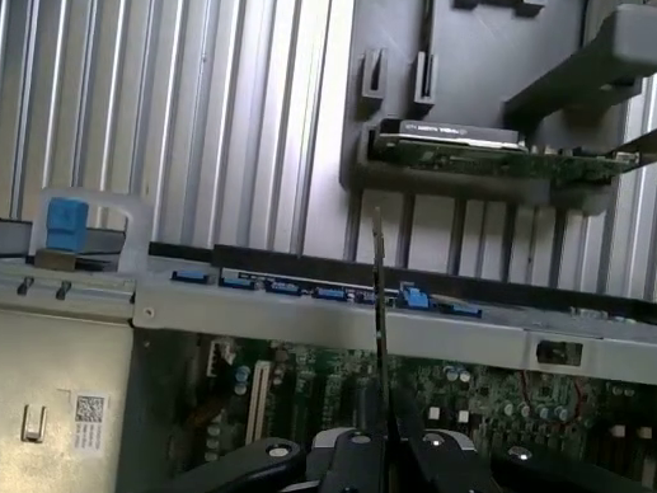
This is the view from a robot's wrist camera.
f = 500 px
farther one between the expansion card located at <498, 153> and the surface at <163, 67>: The surface at <163, 67>
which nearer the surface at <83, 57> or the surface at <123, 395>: The surface at <123, 395>
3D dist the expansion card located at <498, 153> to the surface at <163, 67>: 24.3 cm
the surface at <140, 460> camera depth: 23.4 cm
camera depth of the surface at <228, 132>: 37.0 cm
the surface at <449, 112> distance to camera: 36.6 cm
